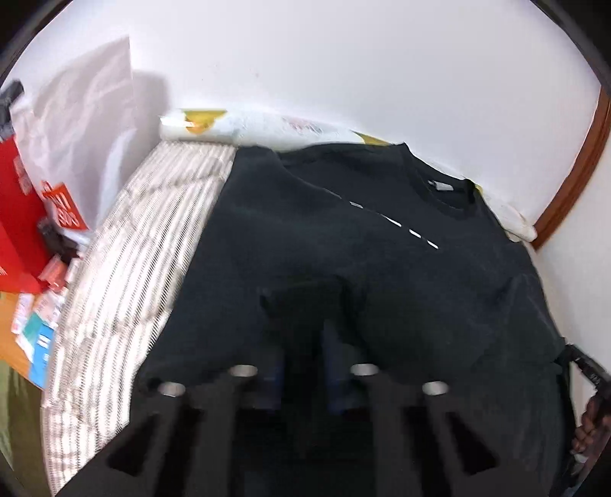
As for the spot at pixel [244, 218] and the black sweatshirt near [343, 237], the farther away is the black sweatshirt near [343, 237].
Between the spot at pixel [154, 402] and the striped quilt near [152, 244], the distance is 0.133 m.
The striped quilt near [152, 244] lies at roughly 0.154 m from the camera.
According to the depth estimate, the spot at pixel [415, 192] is 0.272 m from the camera.
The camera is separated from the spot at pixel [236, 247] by 0.146 m.
